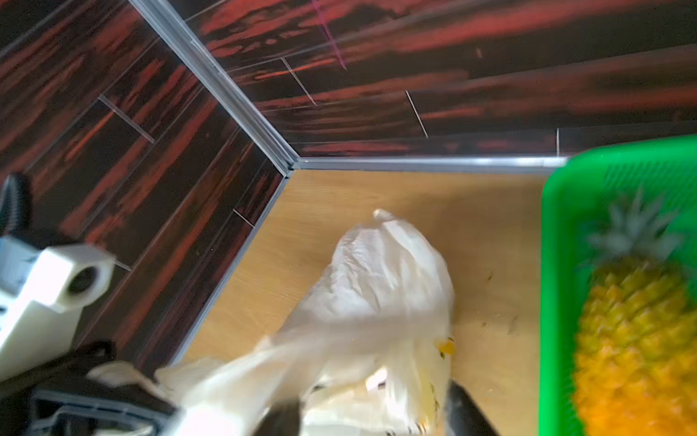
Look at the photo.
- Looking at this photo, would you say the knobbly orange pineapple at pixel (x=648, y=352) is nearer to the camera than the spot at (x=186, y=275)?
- yes
